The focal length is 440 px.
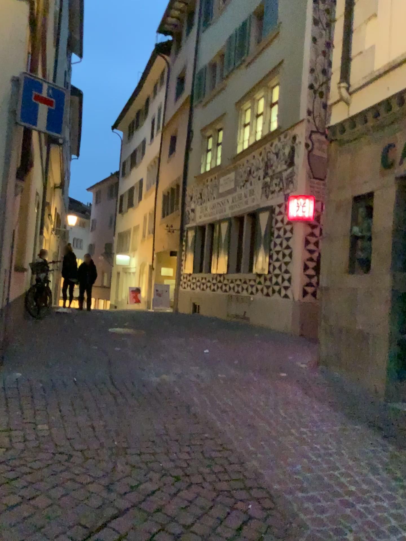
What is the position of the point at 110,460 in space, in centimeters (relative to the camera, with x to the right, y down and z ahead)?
(-60, 128, 291)

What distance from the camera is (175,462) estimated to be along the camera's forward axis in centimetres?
301

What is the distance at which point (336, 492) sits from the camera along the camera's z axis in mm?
2887

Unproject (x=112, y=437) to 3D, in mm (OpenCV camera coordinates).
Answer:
(-665, 1275, 3277)

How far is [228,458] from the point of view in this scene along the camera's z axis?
3.18 metres

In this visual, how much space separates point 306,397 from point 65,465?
2.81 metres

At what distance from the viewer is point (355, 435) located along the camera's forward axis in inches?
151

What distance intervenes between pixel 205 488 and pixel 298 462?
2.83ft

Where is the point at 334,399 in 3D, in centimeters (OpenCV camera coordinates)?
(141, 144, 473)

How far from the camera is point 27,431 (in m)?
3.20

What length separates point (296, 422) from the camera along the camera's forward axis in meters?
4.03

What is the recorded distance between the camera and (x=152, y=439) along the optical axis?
3338 millimetres

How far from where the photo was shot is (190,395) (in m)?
4.53

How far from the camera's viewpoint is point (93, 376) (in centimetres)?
474
